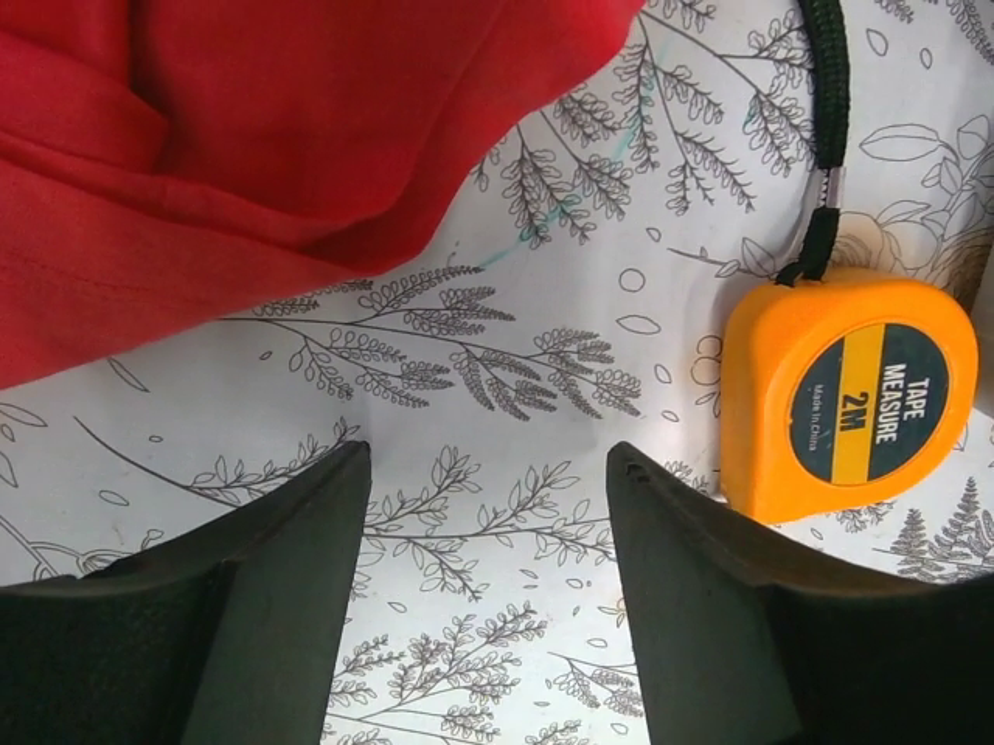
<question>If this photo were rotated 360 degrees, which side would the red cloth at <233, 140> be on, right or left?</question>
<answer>left</answer>
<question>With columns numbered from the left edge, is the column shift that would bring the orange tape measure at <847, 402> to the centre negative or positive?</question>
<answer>negative</answer>
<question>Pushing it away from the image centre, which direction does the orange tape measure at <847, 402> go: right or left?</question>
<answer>right</answer>
